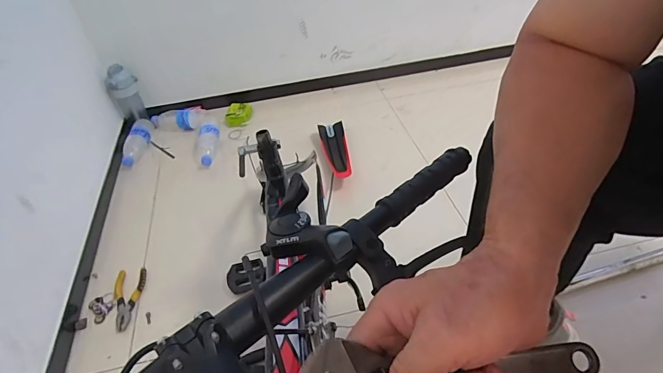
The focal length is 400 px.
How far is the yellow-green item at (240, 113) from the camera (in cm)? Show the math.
Edge pixels: (225, 115), (252, 115)
Physical span across the line of sight: about 9.7 cm
Apparent span = 252 - 225 = 27 px
Distance = focal length * physical span / apparent span = 400 * 9.7 / 27 = 143.7 cm
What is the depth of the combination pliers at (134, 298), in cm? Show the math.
Edge pixels: (143, 266), (118, 332)
Physical span across the line of sight: about 15.7 cm
Apparent span = sqrt((143 - 118)^2 + (332 - 266)^2) = 71 px
Distance = focal length * physical span / apparent span = 400 * 15.7 / 71 = 88.5 cm
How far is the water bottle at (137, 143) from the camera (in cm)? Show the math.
Edge pixels: (148, 120), (125, 166)
Physical span across the line of sight: about 16.8 cm
Apparent span = sqrt((148 - 125)^2 + (166 - 120)^2) = 51 px
Distance = focal length * physical span / apparent span = 400 * 16.8 / 51 = 131.8 cm
